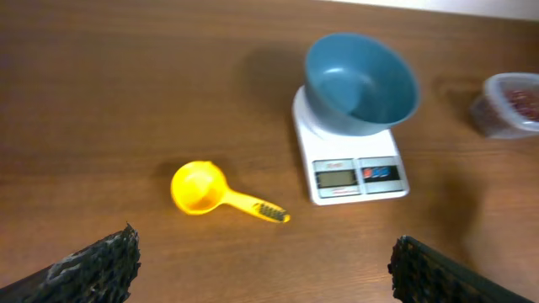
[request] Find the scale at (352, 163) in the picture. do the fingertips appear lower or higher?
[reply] lower
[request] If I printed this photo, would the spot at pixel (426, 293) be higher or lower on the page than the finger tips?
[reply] lower
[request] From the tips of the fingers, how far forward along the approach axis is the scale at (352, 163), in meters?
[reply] about 0.287 meters
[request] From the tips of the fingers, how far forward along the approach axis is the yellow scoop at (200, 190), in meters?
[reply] about 0.227 meters
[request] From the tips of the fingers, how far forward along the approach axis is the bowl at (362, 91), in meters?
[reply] about 0.380 meters
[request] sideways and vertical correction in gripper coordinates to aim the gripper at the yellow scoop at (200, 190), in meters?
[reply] left 0.090 meters, down 0.130 meters
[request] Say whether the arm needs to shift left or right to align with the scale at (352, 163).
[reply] right
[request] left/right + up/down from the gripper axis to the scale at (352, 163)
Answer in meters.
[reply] right 0.122 meters, down 0.123 meters
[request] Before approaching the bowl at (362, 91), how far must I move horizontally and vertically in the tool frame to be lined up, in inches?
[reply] right 6.0 inches, down 1.4 inches
